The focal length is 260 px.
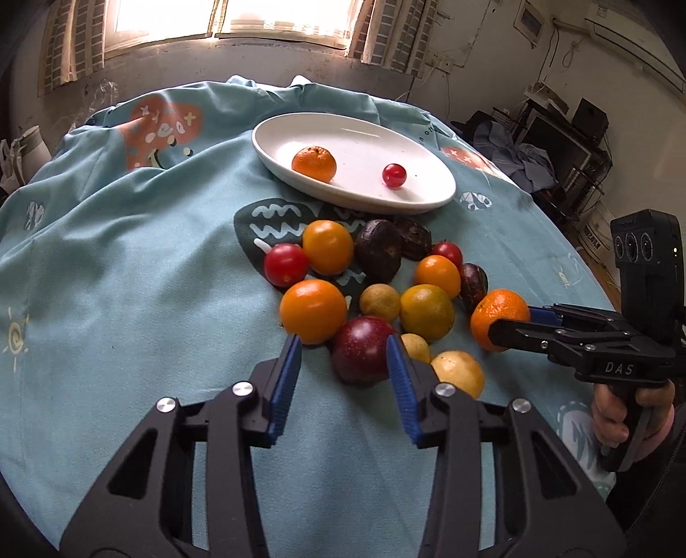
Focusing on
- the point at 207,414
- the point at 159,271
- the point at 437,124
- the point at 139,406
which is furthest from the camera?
the point at 437,124

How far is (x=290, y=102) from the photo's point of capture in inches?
14.30

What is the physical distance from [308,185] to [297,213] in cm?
2.6

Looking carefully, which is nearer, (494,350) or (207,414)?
(207,414)

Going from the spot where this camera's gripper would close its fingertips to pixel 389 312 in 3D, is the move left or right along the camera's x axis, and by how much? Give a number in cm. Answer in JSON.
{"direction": "right", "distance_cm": 3.1}

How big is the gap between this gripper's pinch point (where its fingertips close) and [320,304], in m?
0.02

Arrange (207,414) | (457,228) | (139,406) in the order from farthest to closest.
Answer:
1. (457,228)
2. (139,406)
3. (207,414)

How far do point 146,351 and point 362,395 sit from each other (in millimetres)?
131

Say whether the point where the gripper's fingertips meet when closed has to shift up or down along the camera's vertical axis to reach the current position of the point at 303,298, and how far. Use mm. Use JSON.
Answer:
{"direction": "up", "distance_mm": 21}

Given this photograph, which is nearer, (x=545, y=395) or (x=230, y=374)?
(x=230, y=374)

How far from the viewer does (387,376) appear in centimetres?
13.2

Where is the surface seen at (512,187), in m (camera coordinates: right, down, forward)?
(0.321, -0.160, 0.404)

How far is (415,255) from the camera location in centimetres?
22.2

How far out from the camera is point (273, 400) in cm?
7.5

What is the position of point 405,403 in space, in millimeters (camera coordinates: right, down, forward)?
(22, 46, 82)

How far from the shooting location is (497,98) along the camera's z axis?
1086 mm

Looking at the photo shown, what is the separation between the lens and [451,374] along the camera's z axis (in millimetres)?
131

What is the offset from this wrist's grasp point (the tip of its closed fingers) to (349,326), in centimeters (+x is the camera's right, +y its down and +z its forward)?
(0.4, -0.6, 0.8)

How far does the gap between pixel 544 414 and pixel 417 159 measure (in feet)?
1.18

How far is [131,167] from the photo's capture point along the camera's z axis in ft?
0.68

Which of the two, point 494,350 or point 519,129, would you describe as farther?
point 519,129

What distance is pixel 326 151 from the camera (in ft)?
0.79

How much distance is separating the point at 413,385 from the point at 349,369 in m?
0.05

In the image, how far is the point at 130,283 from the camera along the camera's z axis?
136 millimetres

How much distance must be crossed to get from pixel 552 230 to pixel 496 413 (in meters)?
0.50

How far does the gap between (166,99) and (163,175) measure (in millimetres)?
140

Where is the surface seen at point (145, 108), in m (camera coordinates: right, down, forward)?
(-0.261, -0.215, 0.222)
